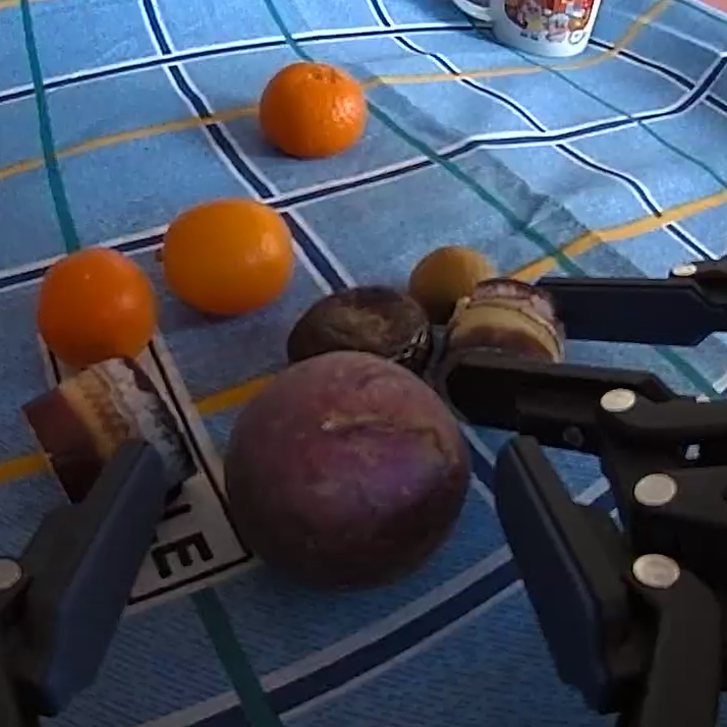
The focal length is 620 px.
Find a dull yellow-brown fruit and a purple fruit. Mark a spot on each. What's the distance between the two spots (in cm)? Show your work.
Dull yellow-brown fruit: at (450, 271), depth ≈ 18.2 cm
Purple fruit: at (348, 473), depth ≈ 10.2 cm
Offset across the image ≈ 4.9 cm
Depth offset = 18.2 - 10.2 = 8.0 cm
Distance = √(offset across the image² + depth offset²) = √(4.9² + 8.0²) = 9.4 cm
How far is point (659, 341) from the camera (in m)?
0.15
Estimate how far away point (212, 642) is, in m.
0.12
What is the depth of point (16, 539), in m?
0.13
